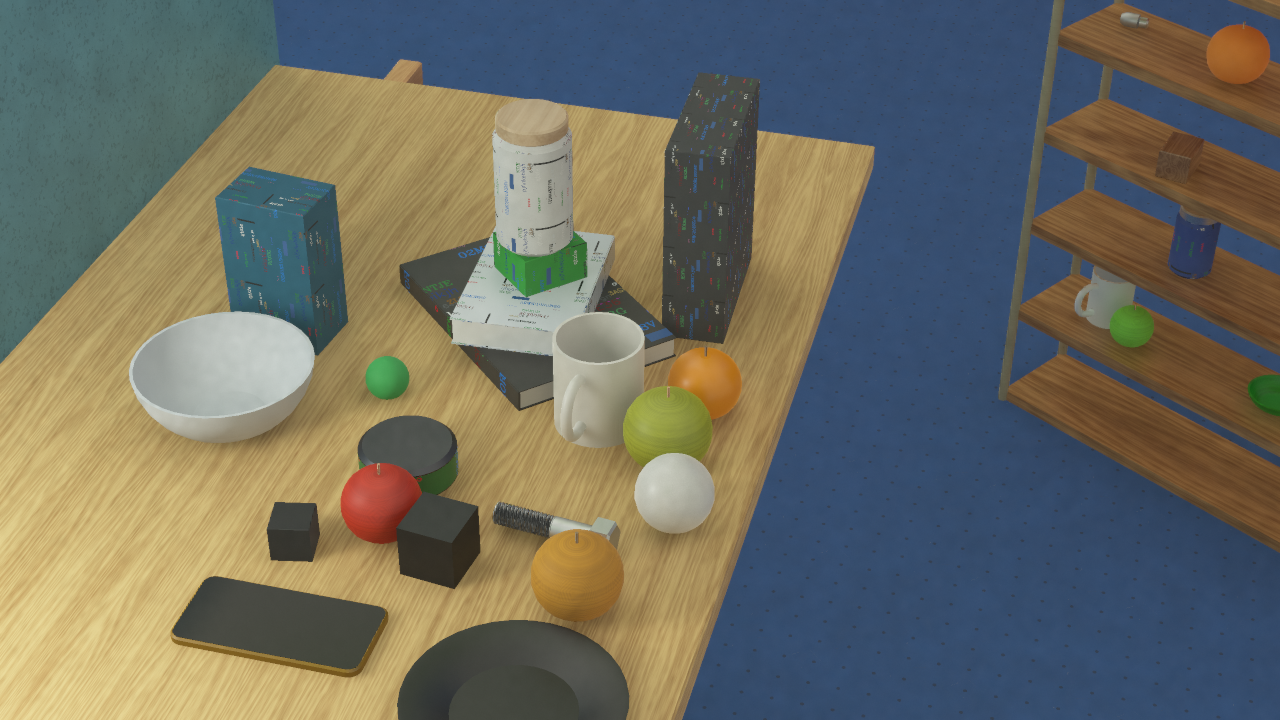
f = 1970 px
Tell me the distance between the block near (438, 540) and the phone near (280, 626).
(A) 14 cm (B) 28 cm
A
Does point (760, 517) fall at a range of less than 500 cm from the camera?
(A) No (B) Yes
B
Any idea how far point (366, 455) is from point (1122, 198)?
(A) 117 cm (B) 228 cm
B
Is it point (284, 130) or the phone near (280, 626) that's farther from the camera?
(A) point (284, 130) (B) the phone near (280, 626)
A
